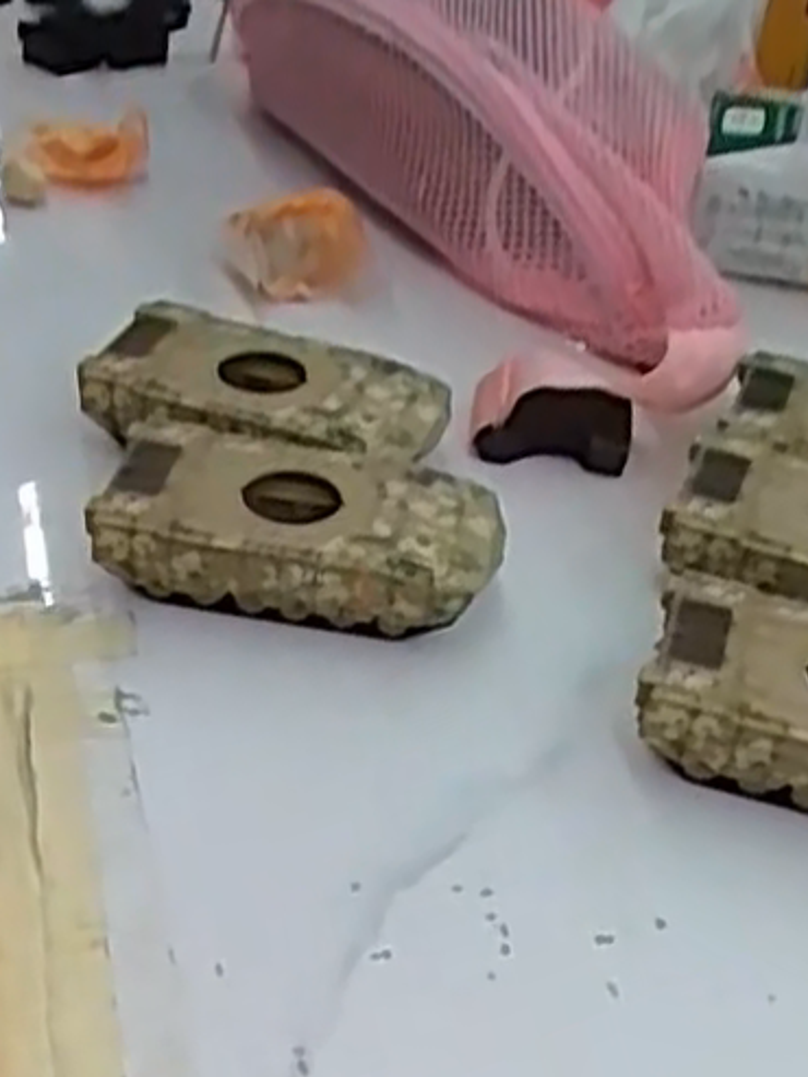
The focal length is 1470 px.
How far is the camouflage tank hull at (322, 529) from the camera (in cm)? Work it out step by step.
Edges: (90, 500), (498, 569)
True size: about 10.4 cm
Size in pixels = sqrt((498 - 90)^2 + (569 - 500)^2) = 414 px
Distance from the camera = focal length * true size / size in pixels = 1470 * 10.4 / 414 = 36.9 cm
